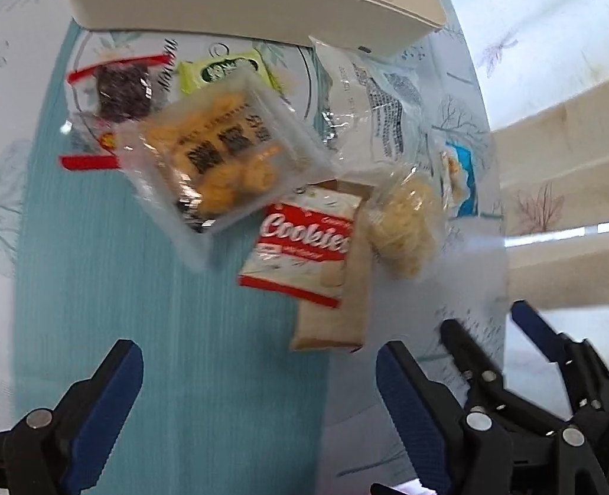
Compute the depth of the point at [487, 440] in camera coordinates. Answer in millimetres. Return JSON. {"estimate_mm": 67}
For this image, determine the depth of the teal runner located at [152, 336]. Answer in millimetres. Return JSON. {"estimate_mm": 216}
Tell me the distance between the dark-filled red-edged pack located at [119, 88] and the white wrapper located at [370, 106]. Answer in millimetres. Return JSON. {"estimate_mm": 185}
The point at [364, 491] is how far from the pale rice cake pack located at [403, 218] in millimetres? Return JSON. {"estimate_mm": 233}
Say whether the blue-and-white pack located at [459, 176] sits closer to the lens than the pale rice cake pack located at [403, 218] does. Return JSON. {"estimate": false}
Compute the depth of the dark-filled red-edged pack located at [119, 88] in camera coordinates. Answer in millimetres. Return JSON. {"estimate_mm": 205}
